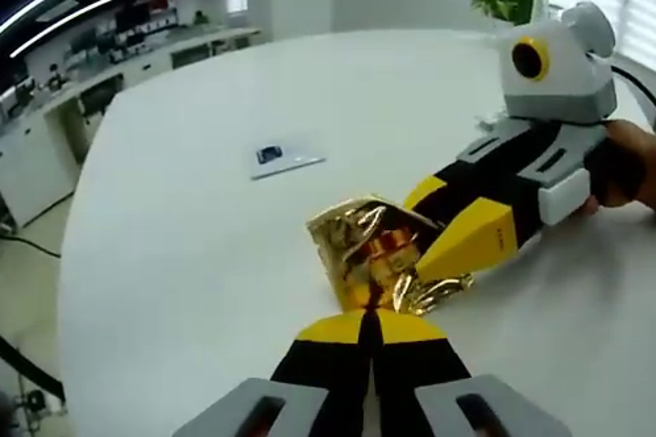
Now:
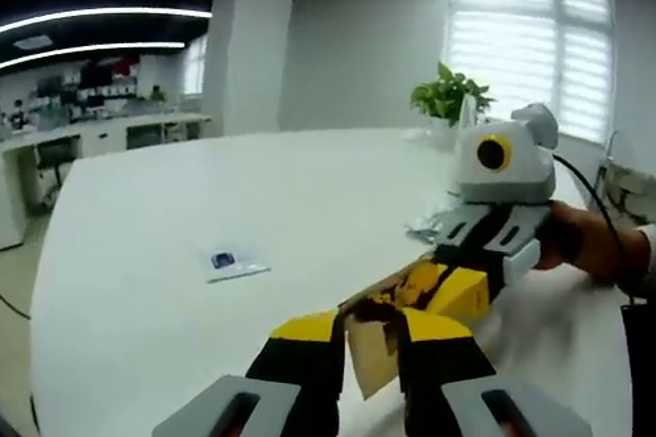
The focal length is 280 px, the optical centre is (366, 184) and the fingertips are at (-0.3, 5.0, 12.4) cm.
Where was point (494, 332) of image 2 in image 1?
[539, 272]
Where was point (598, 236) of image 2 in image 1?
out of view
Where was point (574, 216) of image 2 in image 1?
[640, 142]
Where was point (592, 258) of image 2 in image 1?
out of view
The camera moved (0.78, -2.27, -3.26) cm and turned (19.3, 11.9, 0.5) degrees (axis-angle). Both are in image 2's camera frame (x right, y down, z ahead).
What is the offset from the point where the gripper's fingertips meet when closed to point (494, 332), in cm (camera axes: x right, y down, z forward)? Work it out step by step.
Same point in image 1: (539, 272)
Lens distortion: too large to triangulate
Estimated depth: about 18.5 cm
Right of the camera: about 10.3 cm
Down from the camera: about 11.9 cm
Offset = (right, down, depth) - fingertips = (10.3, 11.9, 18.5) - (-0.3, 5.0, 12.4) = (10.6, 6.9, 6.1) cm
Would closing now pinch that exact spot? no
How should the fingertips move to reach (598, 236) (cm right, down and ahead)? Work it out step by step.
Same point in image 1: out of view, so can't triangulate
Estimated depth: about 20.8 cm
Right of the camera: about 23.7 cm
Down from the camera: about 5.3 cm
Offset = (right, down, depth) - fingertips = (23.7, 5.3, 20.8) - (-0.3, 5.0, 12.4) = (24.0, 0.3, 8.4) cm
Would closing now pinch that exact spot? no
